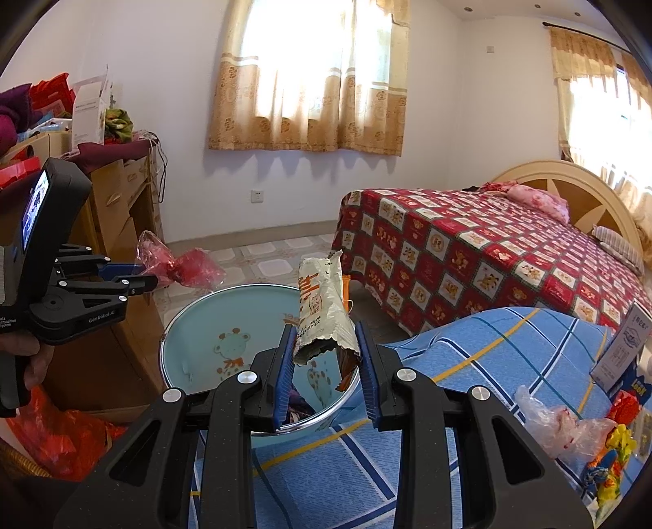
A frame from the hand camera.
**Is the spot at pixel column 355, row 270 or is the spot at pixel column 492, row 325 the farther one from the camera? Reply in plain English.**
The more distant is the spot at pixel column 355, row 270.

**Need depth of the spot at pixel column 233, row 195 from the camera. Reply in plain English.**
The depth is 1.5 m.

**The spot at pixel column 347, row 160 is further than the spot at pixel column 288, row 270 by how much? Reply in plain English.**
0.3 m behind.

